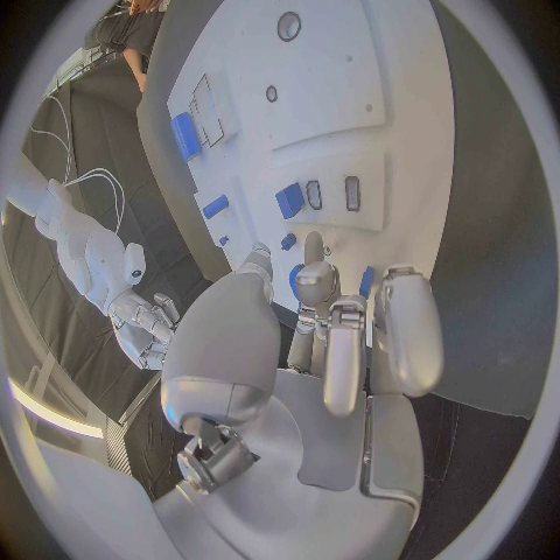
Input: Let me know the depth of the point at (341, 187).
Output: Approximately 4.7 inches
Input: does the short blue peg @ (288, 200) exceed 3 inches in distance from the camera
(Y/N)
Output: Y
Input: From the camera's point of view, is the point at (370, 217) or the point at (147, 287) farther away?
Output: The point at (147, 287)
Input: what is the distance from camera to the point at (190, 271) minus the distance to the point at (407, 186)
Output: Approximately 36.2 inches
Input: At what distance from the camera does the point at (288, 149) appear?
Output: Approximately 5.3 inches
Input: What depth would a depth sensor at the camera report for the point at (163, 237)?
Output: Approximately 32.8 inches
